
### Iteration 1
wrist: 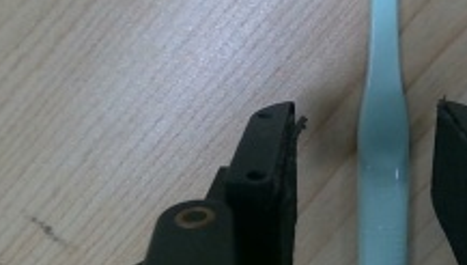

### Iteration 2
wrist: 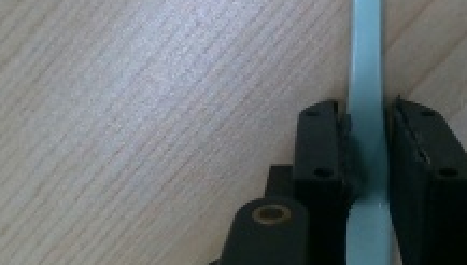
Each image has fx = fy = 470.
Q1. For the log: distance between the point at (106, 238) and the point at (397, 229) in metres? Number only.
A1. 0.076

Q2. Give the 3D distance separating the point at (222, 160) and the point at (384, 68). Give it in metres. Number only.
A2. 0.044

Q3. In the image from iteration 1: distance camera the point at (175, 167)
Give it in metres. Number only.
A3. 0.131

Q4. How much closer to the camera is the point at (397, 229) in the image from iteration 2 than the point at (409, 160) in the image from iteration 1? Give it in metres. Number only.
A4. 0.028

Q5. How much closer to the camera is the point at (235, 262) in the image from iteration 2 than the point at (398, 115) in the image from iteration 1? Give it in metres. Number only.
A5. 0.044

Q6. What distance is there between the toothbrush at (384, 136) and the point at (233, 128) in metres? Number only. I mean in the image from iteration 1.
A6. 0.039

